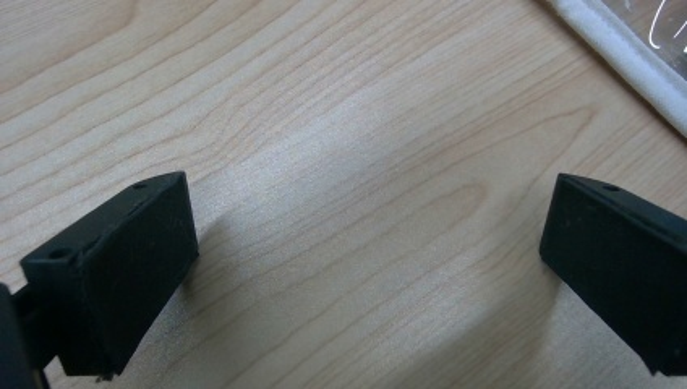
Can you tell how far pixel [281, 216] is from the camera? Answer in meters. Roughly is fine. Just the number.
Answer:
0.10
How far back from the lens is pixel [122, 287]? Answer in meters. Roughly is fine. Just the number.
Answer:
0.06
Please tell me whether pixel [514, 76] or pixel [198, 342] is farther from the camera.
Answer:
pixel [514, 76]
Determine the distance from pixel [281, 216] to pixel [366, 36]. Answer in meters. Roughly is fine. Just the number.
Answer:
0.07
Which object has the greater depth, pixel [242, 328] or pixel [366, 36]?
Answer:
pixel [366, 36]
